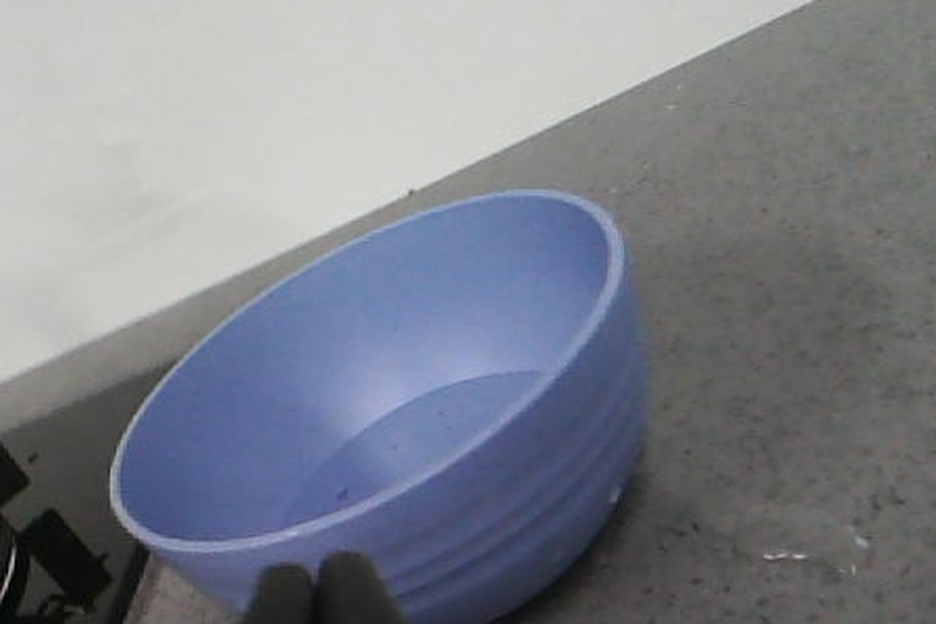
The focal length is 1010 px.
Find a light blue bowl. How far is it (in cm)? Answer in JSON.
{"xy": [427, 404], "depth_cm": 33.7}
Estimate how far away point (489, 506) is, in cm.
21.6
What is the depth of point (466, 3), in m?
0.528
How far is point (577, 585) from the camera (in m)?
0.263
